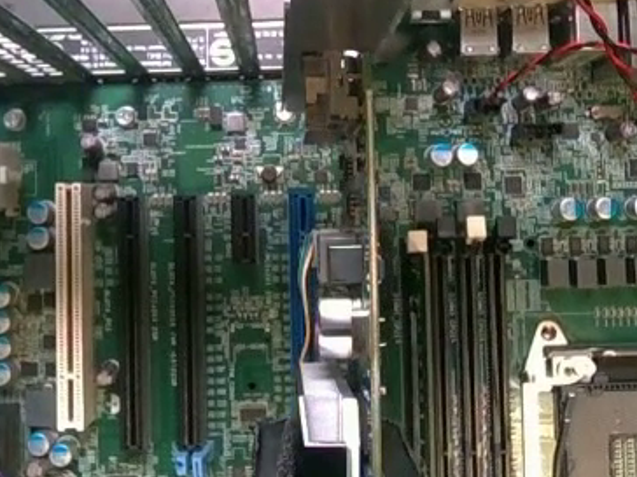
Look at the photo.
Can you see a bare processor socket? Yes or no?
yes
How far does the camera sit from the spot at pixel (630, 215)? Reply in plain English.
Roughly 10.1 in from the viewpoint.
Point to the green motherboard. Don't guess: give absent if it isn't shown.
(242, 369)
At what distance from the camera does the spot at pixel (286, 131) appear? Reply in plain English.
The camera is 10.0 in from the spot at pixel (286, 131).
